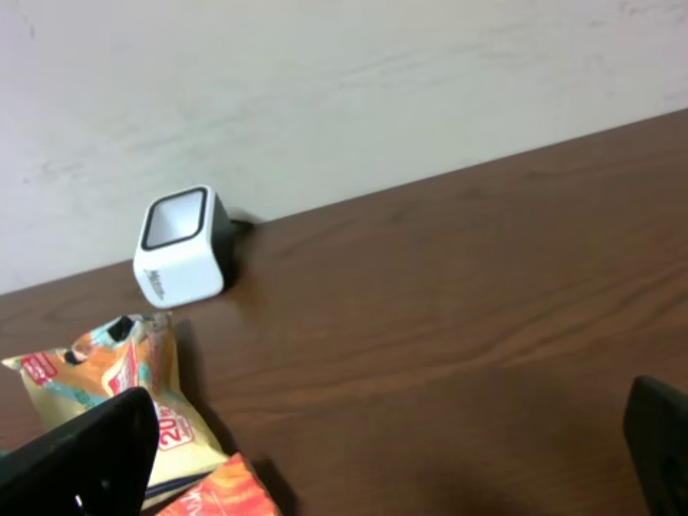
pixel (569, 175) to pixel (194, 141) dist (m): 0.444
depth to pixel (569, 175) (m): 0.490
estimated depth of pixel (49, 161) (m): 0.605
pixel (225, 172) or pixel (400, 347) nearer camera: pixel (400, 347)
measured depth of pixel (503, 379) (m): 0.293
